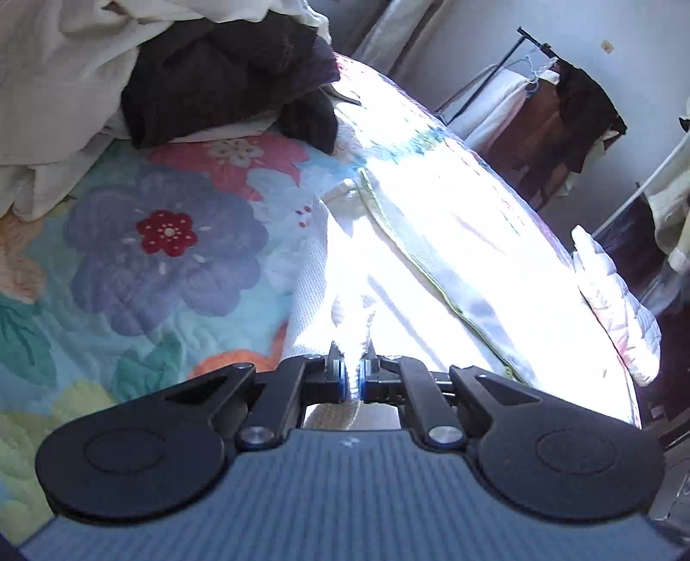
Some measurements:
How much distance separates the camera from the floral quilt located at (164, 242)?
8.3 in

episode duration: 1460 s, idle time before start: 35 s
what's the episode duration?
1460 s

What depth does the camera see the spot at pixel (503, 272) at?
17.4 in

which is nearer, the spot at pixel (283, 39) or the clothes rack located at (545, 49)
The spot at pixel (283, 39)

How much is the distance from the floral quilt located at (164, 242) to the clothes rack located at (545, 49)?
56.7 in

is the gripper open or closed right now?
It looks closed or nearly closed, with the fingers together around some white fabric.

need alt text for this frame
A black gripper pinches white fabric on a floral quilt, with hanging clothes in the background.

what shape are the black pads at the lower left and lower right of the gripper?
They're rounded, roughly oval discs.

